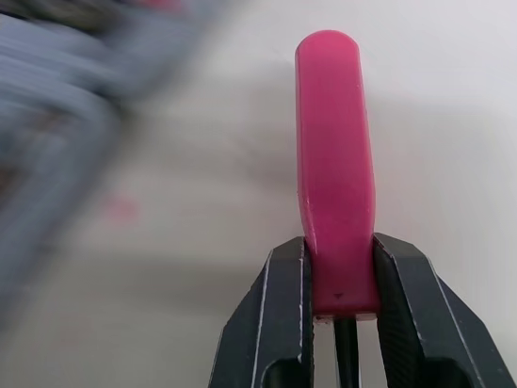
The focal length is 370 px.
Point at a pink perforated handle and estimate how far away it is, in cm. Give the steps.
Location: (335, 190)
Endpoints: (297, 176), (372, 172)
Span in pixels = √((372 - 297)² + (176 - 172)²) = 75 px
Actual span ≈ 1.9 cm
Depth = focal length × actual span / span in pixels = 370 × 1.9 / 75 = 9.4 cm
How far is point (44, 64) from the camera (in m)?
0.131
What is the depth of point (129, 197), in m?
0.124
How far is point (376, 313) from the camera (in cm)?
8.1
